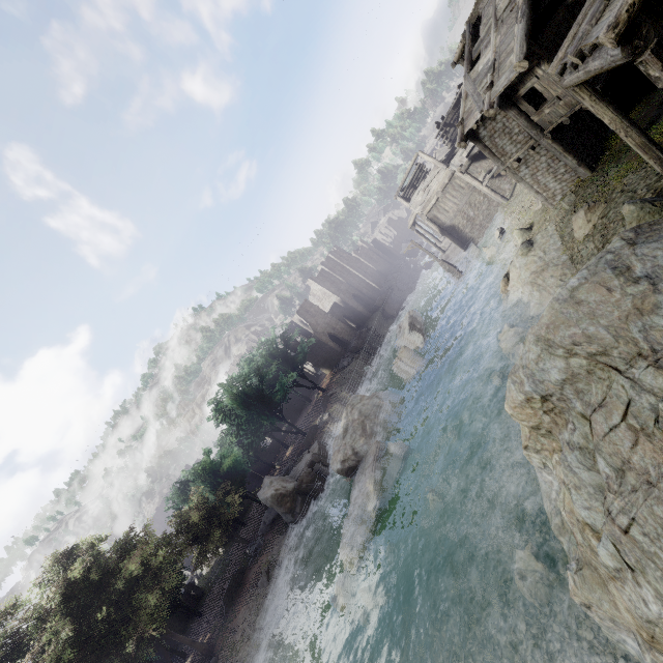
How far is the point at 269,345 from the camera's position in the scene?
4553 cm

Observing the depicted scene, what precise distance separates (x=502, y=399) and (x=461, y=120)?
14317 mm

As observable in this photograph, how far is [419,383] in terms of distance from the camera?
25953mm

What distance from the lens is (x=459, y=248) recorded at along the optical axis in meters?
35.3

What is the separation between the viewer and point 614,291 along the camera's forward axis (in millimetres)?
7379

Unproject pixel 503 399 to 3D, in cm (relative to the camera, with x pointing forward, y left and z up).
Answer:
(1500, -780, -307)

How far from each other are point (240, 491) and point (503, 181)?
37.2 m

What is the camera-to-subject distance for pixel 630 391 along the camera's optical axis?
6.27m

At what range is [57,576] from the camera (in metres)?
21.7

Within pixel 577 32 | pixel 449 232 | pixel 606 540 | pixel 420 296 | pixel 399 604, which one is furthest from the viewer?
pixel 420 296

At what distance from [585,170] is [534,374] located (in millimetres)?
12764

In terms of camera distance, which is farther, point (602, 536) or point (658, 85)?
point (658, 85)

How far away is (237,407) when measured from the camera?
3300 centimetres

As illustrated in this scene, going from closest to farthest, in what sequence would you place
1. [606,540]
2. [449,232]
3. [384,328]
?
[606,540], [449,232], [384,328]

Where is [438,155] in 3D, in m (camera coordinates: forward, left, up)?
(45.84, -14.83, 24.28)

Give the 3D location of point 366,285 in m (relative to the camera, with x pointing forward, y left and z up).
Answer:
(63.75, -6.67, 8.87)

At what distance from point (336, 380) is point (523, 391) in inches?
1503

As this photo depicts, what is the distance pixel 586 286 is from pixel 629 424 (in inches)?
138

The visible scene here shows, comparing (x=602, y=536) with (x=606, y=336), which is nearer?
(x=602, y=536)

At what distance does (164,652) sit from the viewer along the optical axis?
76.4ft

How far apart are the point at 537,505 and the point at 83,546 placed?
2612cm

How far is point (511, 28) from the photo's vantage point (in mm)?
13859

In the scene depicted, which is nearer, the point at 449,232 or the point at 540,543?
the point at 540,543
